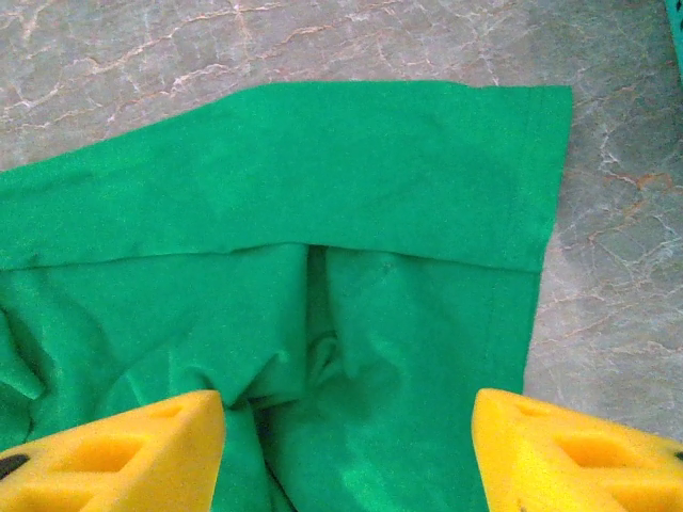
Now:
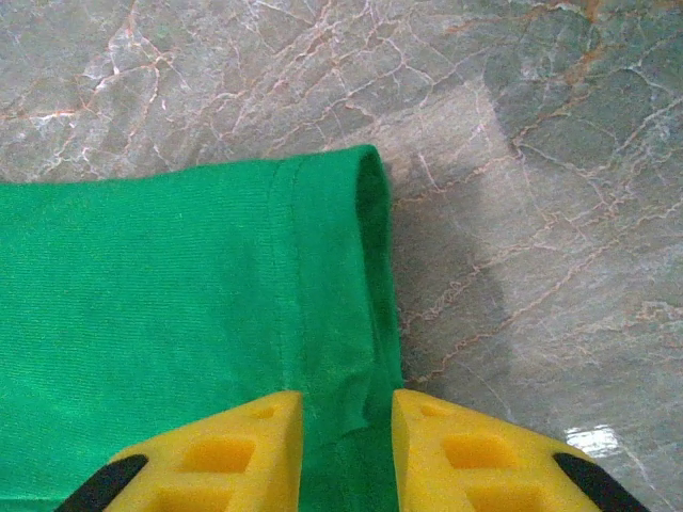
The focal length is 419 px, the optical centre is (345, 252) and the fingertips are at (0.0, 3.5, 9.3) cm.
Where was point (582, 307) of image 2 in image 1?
[613, 336]
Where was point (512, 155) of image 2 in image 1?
[587, 244]
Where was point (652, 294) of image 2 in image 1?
[653, 338]
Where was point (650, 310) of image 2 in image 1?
[652, 347]
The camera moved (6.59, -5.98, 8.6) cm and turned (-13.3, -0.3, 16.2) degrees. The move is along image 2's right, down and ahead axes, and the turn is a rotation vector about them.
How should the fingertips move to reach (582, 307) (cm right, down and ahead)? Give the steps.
Match in image 1: (613, 336)
Lens distortion: small
With the camera's turn undone = (613, 336) rotated by (13.3, 0.3, -16.2) degrees = (616, 161)
Disparity in y = 161 - 307 = -146 px
Pixels from centre = 161 - 252 = -91 px
Depth = (focal length * move down - pixels from centre * move ahead) / disparity = (419 * (-5.98) - (-91) * 8.6) / (-146) = (-2505.62 - (-782.6)) / (-146) = -1723.02 / (-146) = 11.8 cm
Right of the camera = (x - centre x) * depth / focal length = (582 - 345) * 11.8 / 419 = 6.7 cm
Down from the camera = (y - centre y) * depth / focal length = (307 - 252) * 11.8 / 419 = 1.5 cm
From the fingertips = (right, down, depth) - fingertips = (6.7, 1.5, 11.8) - (0.0, 3.5, 9.3) = (6.7, -2.0, 2.5) cm
Would the fingertips close on that exact spot? no
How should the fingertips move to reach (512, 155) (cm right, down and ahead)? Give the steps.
Match in image 1: (587, 244)
Lens distortion: small
With the camera's turn undone = (587, 244) rotated by (13.3, 0.3, -16.2) degrees = (576, 73)
Disparity in y = 73 - 155 = -82 px
Pixels from centre = 73 - 252 = -179 px
Depth = (focal length * move down - pixels from centre * move ahead) / disparity = (419 * (-5.98) - (-179) * 8.6) / (-82) = (-2505.62 - (-1539.4)) / (-82) = -966.22 / (-82) = 11.8 cm
Right of the camera = (x - centre x) * depth / focal length = (512 - 345) * 11.8 / 419 = 4.7 cm
Down from the camera = (y - centre y) * depth / focal length = (155 - 252) * 11.8 / 419 = -2.7 cm
From the fingertips = (right, down, depth) - fingertips = (4.7, -2.7, 11.8) - (0.0, 3.5, 9.3) = (4.7, -6.2, 2.5) cm
Would the fingertips close on that exact spot? no
